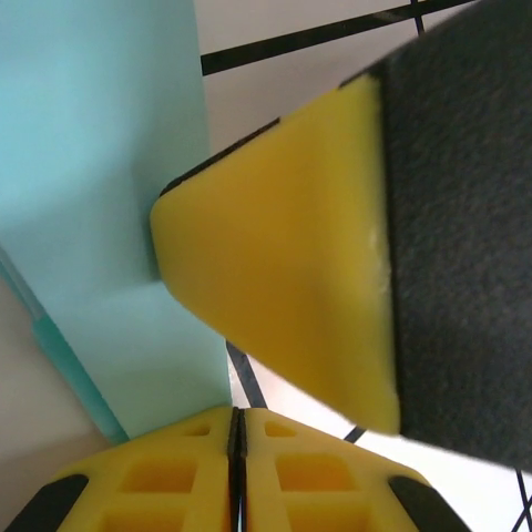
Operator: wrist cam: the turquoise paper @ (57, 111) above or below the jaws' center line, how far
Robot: Up: 65 mm.
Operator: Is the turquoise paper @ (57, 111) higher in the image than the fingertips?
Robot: Yes.
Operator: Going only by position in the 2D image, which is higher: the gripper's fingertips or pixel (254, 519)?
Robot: The gripper's fingertips.
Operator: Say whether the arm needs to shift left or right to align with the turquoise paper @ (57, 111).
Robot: Left.
